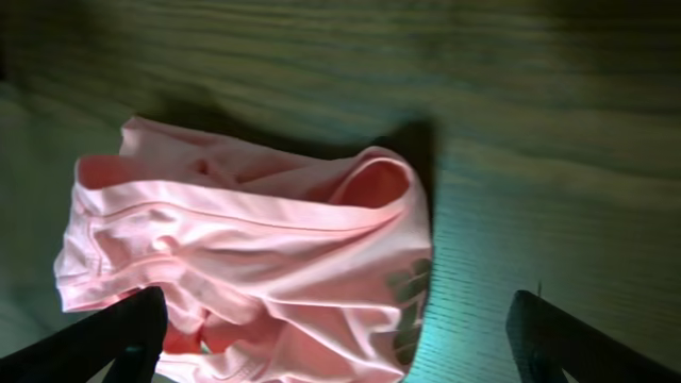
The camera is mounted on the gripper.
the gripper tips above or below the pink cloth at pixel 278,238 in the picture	below
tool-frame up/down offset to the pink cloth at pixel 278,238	down: 1.3 inches
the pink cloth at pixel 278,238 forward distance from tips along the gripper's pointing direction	3.5 inches
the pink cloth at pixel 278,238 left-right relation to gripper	left
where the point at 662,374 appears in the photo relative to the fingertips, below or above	below
